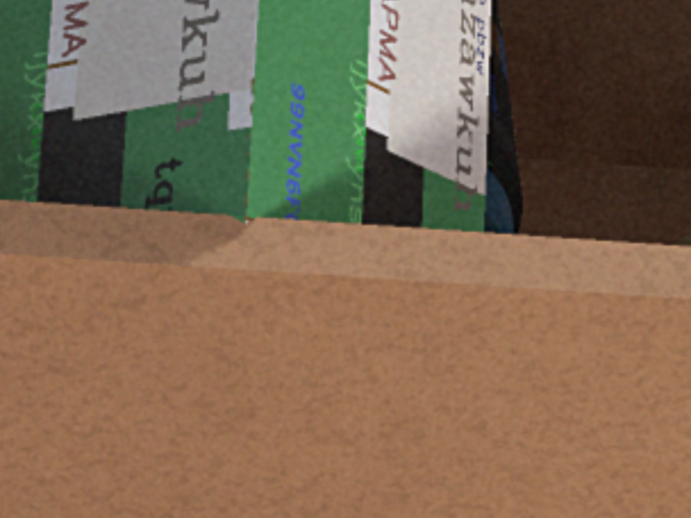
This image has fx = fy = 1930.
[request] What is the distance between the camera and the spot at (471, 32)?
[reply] 0.333 m
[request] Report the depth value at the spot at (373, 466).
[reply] 0.304 m
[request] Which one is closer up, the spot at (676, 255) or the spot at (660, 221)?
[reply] The spot at (676, 255)
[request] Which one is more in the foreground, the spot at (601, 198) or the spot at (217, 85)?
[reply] The spot at (217, 85)
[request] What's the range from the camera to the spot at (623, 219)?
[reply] 0.591 m
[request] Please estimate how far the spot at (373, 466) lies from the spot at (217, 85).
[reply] 0.066 m
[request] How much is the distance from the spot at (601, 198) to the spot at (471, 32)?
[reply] 0.270 m
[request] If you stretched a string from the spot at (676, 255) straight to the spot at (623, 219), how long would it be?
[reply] 0.313 m
